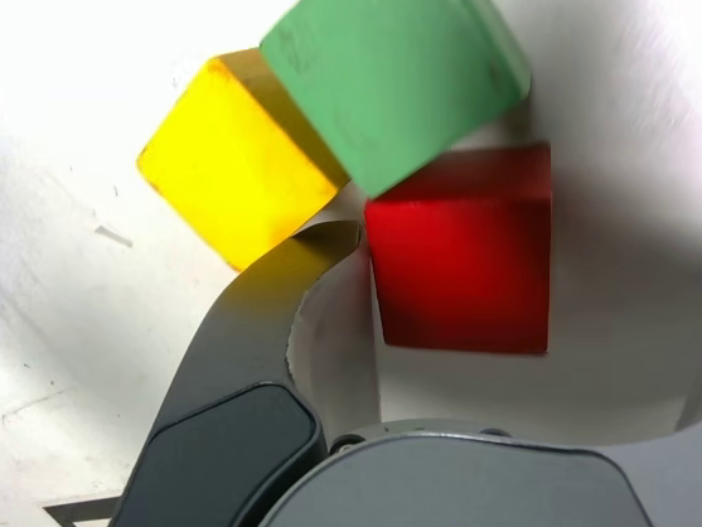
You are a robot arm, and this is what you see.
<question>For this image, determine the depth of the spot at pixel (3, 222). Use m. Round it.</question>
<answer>0.22</answer>
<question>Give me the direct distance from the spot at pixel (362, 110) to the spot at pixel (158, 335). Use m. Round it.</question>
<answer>0.16</answer>
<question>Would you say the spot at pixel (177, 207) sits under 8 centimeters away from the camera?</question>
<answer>no</answer>
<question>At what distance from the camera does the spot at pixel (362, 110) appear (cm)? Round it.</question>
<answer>10</answer>
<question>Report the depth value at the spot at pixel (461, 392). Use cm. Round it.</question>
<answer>18</answer>
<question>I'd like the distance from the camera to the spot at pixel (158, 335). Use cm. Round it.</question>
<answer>22</answer>
